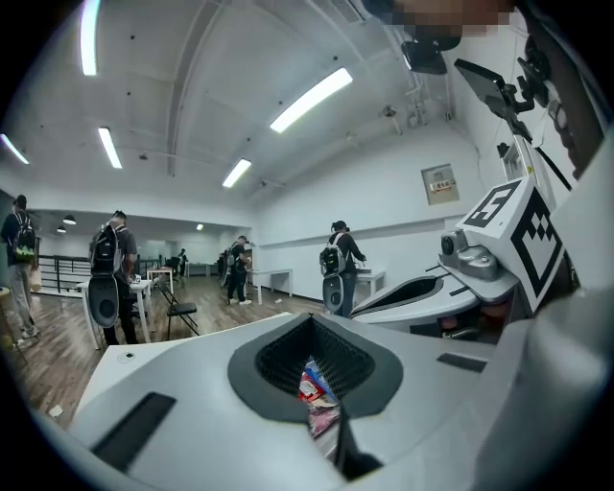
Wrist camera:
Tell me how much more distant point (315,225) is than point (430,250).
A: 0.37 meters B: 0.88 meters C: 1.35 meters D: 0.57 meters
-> C
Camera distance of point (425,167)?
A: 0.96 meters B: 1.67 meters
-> B
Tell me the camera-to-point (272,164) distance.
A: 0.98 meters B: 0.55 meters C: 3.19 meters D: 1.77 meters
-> C
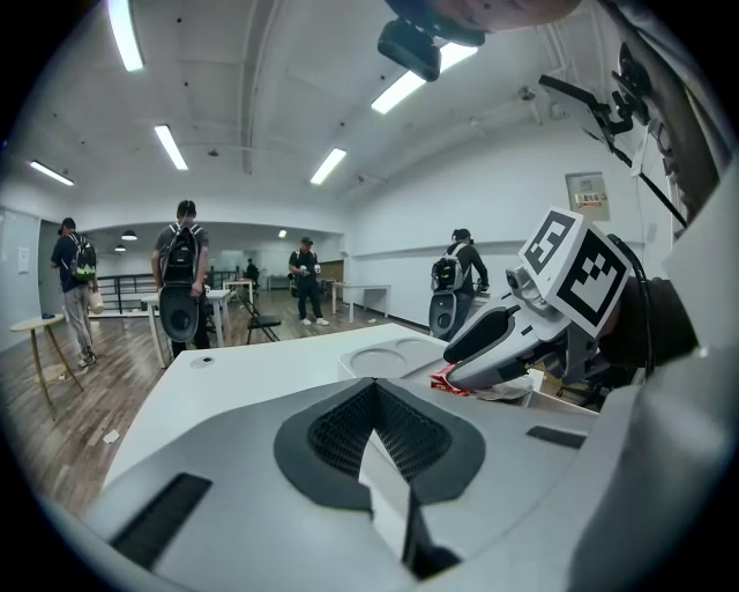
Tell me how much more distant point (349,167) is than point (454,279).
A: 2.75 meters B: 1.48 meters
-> B
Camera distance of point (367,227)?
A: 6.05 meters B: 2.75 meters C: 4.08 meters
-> C
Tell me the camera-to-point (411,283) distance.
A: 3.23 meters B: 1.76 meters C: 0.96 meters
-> A
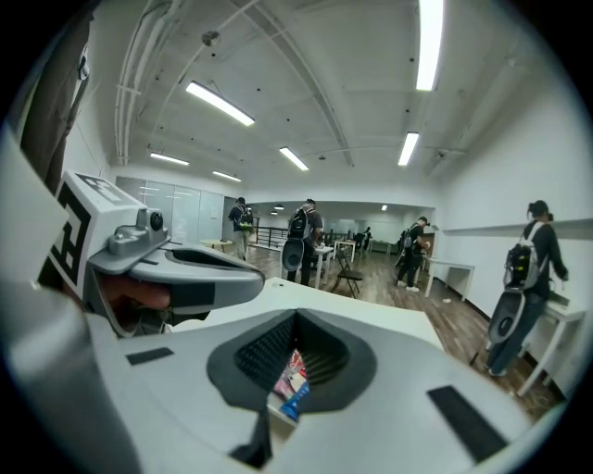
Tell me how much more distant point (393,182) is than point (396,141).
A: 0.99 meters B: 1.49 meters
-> A
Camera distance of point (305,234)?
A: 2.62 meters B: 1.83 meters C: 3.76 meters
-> B
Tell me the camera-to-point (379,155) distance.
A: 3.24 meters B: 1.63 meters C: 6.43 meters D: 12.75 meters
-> A
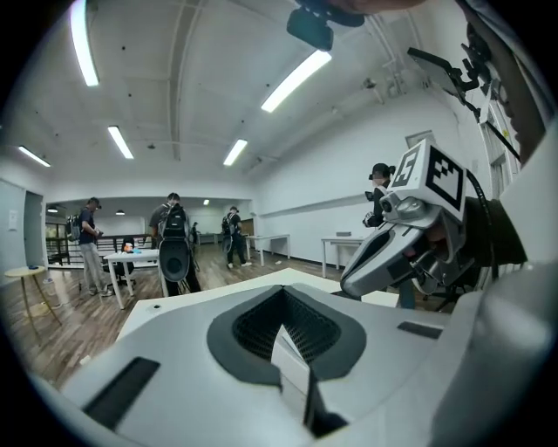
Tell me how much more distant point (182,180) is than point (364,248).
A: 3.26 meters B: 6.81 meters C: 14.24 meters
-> A
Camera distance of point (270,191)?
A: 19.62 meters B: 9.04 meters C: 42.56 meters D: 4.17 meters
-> D
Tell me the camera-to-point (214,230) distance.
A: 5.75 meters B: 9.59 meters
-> A
